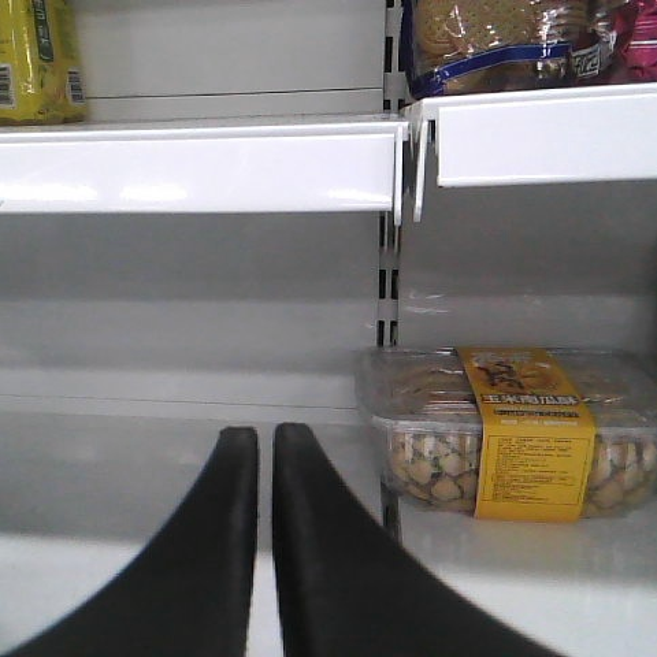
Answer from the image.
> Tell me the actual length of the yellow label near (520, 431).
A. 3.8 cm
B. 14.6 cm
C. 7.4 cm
B. 14.6 cm
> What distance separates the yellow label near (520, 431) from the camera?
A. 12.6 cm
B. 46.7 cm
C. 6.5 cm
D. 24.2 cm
B. 46.7 cm
